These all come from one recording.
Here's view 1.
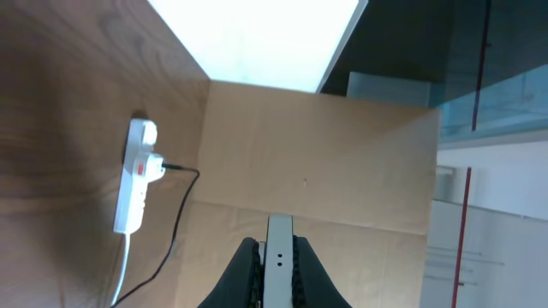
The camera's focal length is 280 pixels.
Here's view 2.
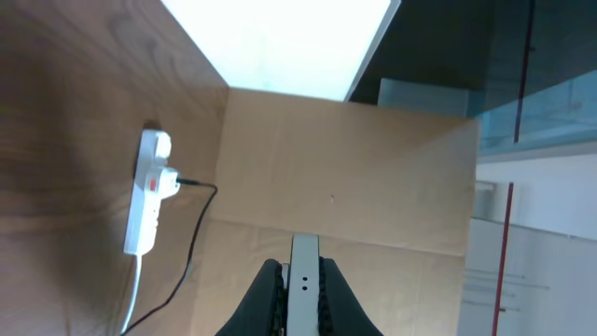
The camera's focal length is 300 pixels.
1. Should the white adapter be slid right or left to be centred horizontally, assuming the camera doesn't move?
right
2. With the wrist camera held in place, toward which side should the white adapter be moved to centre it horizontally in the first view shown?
right
